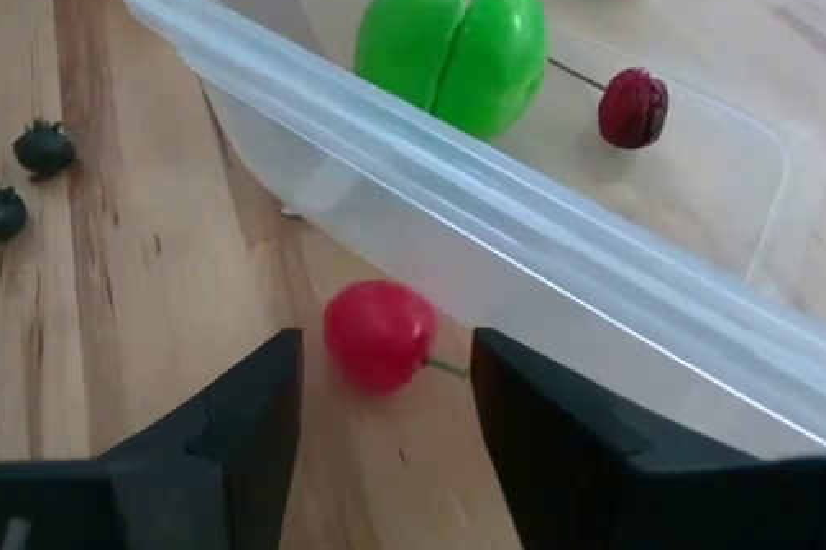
- Suppose another picture is butted against this photo's left edge. Is the dark red cherry near (633, 107) nearer that shared border than the opposite edge?
- no
- A lid slides in horizontally and hides the dark red cherry near (633, 107) only after hiding the green fruit near (452, 41). From which side of the image does it enter: left or right?
- left
